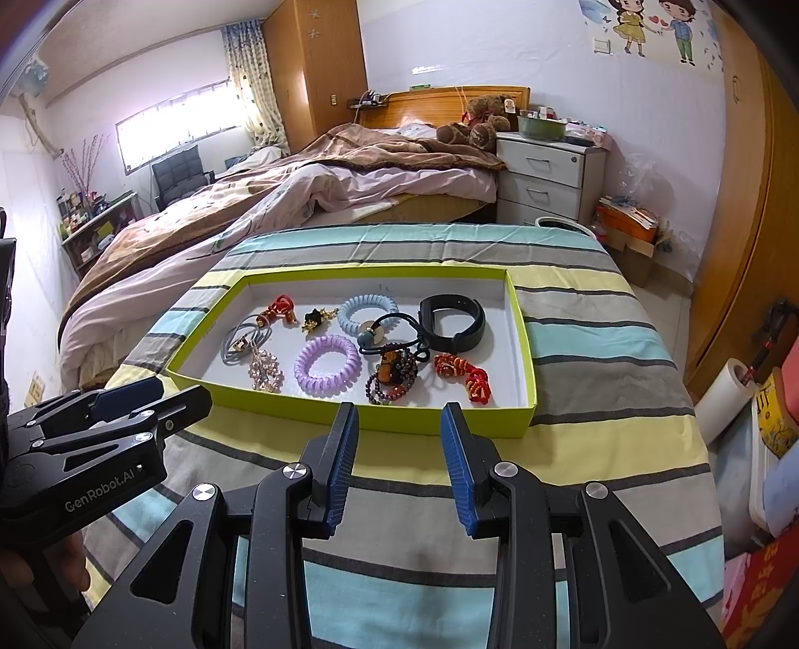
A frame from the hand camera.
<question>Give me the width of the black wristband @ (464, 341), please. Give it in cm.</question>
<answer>roughly 5.0 cm</answer>
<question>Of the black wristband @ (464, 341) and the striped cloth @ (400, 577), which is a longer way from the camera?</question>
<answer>The black wristband, by depth.</answer>
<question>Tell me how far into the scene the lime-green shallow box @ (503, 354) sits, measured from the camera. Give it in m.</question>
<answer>Somewhere near 0.226 m.</answer>
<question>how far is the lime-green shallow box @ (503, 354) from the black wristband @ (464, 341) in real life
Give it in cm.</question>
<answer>About 3.4 cm.</answer>
